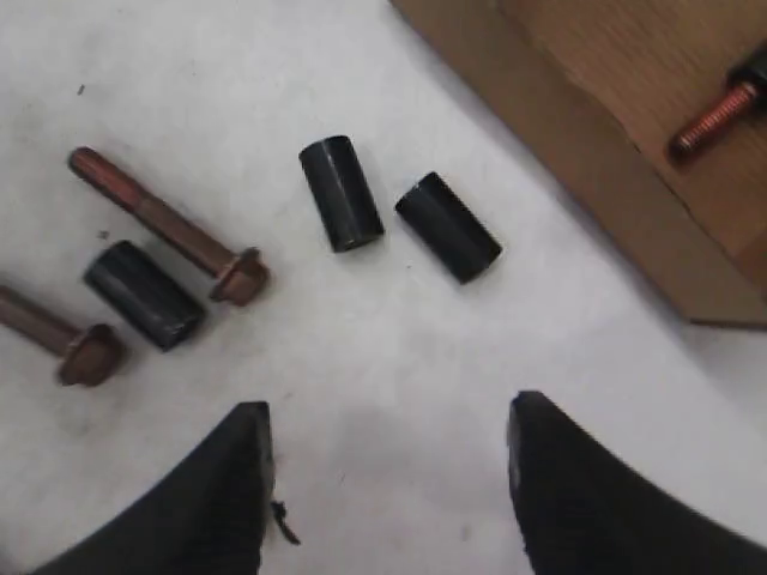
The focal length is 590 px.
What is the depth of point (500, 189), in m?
0.208
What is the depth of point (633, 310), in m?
0.202
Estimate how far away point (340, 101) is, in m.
0.214
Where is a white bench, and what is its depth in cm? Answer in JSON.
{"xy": [361, 347], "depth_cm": 20.3}
